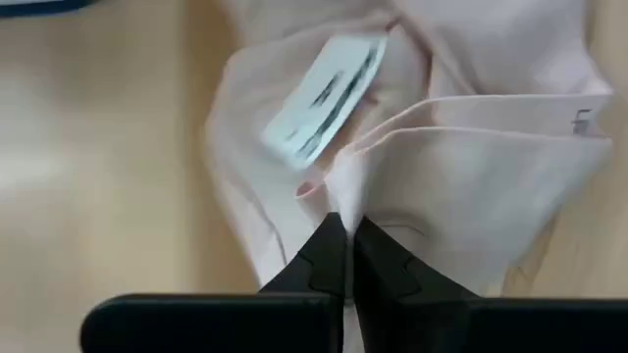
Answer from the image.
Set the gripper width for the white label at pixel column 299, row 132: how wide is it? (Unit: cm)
2.7 cm

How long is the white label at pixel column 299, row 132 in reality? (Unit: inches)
2.6 in

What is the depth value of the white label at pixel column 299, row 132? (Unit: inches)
5.8 in

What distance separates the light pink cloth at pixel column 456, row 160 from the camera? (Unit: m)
0.127 m

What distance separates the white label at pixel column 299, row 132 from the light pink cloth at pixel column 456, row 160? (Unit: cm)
6.8 cm

